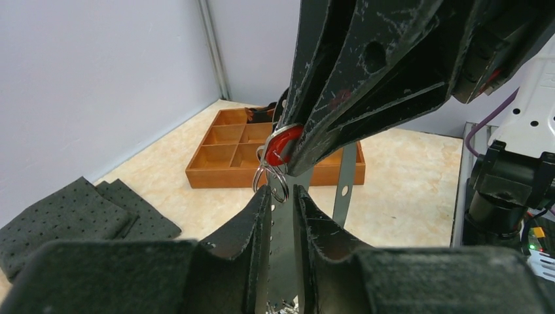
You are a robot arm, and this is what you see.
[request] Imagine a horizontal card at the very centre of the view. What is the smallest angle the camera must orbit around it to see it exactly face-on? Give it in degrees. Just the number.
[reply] 54
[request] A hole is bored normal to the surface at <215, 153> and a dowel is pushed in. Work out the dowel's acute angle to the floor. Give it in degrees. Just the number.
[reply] 3
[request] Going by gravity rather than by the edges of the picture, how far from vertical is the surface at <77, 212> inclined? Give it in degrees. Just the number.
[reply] 76
